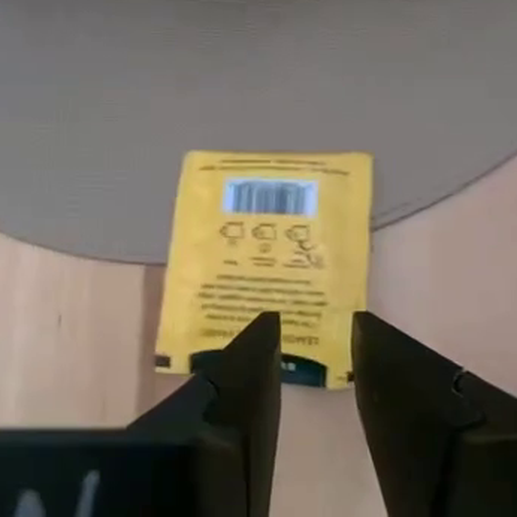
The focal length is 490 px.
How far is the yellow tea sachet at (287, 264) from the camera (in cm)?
15.9
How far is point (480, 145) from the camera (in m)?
0.162
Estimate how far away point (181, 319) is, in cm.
15.5
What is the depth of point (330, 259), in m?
0.152
